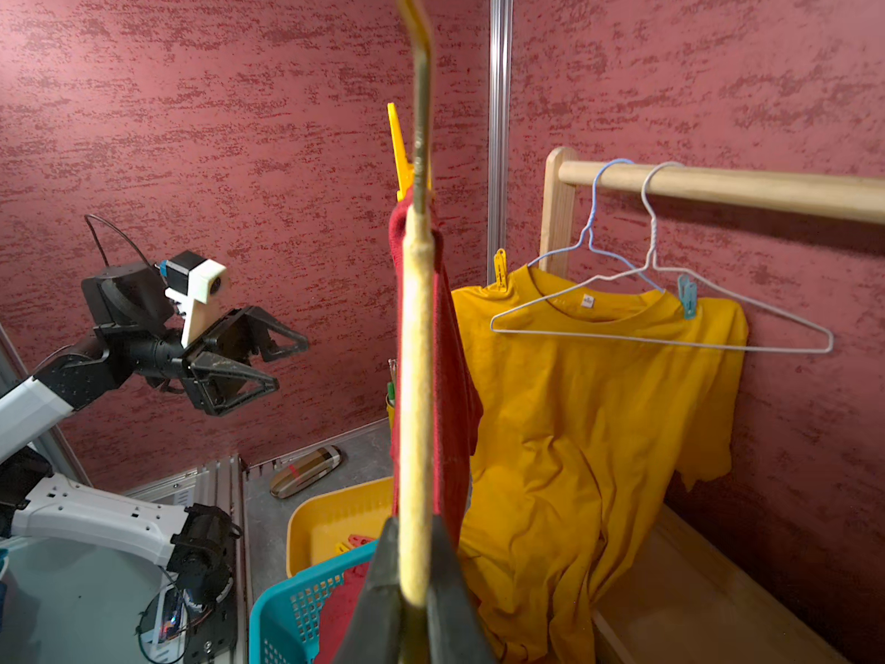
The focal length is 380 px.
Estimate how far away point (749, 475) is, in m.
0.550
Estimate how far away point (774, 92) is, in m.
0.428
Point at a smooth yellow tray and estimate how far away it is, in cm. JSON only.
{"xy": [346, 512], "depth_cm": 71.6}
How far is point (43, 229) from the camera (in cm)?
61.4
